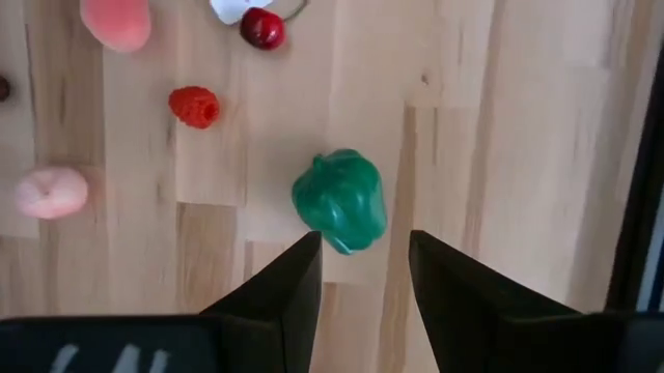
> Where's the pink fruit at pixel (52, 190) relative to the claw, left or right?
Left.
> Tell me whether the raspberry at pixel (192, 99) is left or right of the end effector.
Confirmed: left.
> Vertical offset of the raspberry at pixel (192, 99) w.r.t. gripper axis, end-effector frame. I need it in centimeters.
Shift 3.6 centimeters up to line up.
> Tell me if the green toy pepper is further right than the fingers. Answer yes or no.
no
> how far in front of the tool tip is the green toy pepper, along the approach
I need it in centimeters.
About 5.4 centimeters, forward only.
